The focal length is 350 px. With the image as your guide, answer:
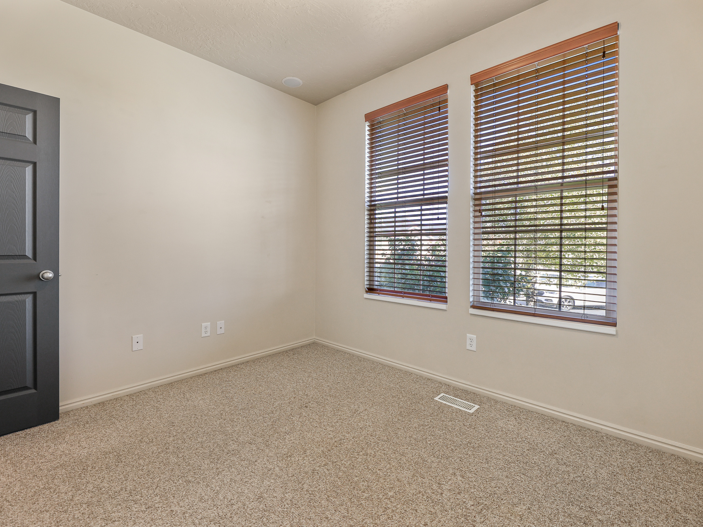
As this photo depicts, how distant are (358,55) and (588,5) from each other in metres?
1.55

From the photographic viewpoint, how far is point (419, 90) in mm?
2932

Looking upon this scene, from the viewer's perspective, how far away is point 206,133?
2941mm

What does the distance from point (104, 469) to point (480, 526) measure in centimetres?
172

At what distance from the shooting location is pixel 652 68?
1.91 m

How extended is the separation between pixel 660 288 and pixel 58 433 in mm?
3434

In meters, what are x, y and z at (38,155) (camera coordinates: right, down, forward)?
(-1.82, -0.63, 2.02)

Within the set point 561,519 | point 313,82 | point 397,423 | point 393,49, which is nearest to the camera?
point 561,519

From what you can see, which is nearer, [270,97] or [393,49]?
[393,49]

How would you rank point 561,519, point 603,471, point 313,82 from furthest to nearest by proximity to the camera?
point 313,82, point 603,471, point 561,519

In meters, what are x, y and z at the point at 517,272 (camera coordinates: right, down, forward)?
(1.14, 0.06, 2.43)

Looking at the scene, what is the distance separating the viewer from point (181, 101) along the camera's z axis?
2782 mm

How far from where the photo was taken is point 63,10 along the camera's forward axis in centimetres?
221

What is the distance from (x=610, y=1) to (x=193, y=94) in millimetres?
2884

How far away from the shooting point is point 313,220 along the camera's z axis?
151 inches

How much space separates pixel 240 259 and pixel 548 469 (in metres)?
2.68

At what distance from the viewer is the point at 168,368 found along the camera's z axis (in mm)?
2783

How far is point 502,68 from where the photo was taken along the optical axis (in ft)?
8.01

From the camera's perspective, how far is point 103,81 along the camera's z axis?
2384 mm

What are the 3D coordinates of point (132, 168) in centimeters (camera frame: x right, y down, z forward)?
(-159, -69, 252)

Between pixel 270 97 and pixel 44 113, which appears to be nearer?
pixel 44 113

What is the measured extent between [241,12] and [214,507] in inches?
111
